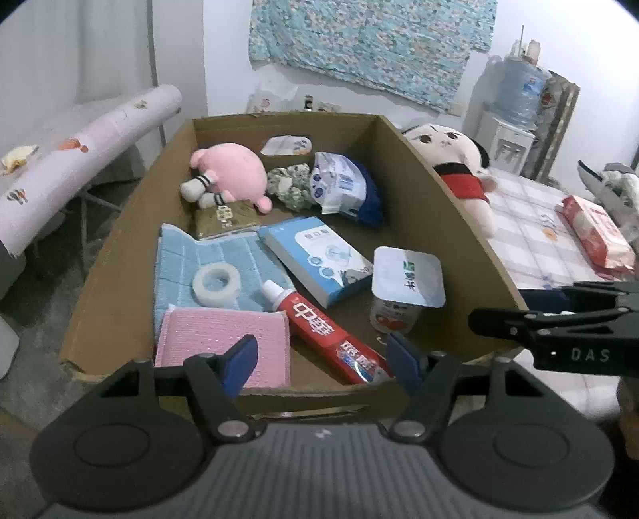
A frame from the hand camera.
What's the range from the camera to the cardboard box at 419,223 in millimeters? Write numbers in words.
Two hundred ninety millimetres.
From where the camera sits, does the point at 367,122 lie nearer than the point at 79,237? Yes or no?
Yes.
Can you tell how far the point at 324,217 is from the camera in millimeters? Write numbers in words.
Three hundred sixty-five millimetres.
What's the distance between the point at 367,122 and the cardboard box at 419,223 in millimeters? Write numbers in words.
Two hundred three millimetres.
If I'm looking through this camera, how far away is the point at 211,121 in millimeters? Write numbers in words.
Three hundred fifty-five millimetres.
depth from camera for the point at 170,489
In millimeters, please. Write numbers in words.
Thirty-eight millimetres.
In this picture, how far from the camera is the point at 139,74 in millimeters? Write numbers in words.
Nine hundred fifty-three millimetres.
